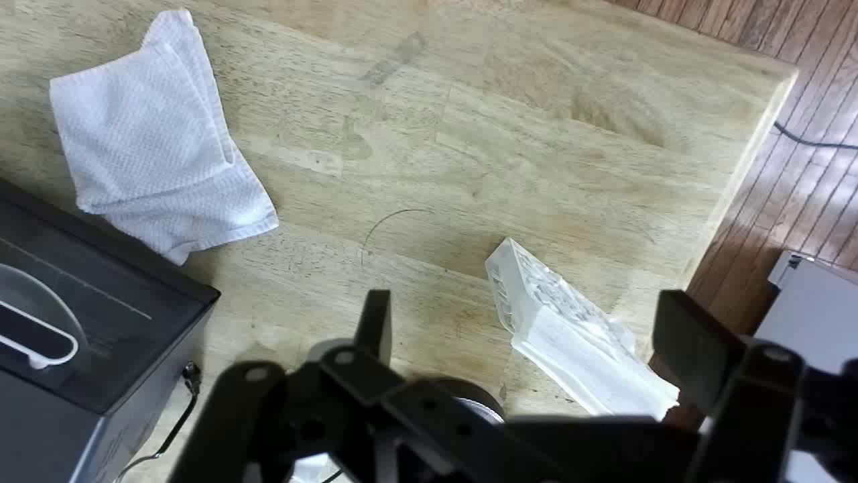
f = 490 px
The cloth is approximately 17.0 centimeters in width.
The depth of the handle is 34.9 centimeters.
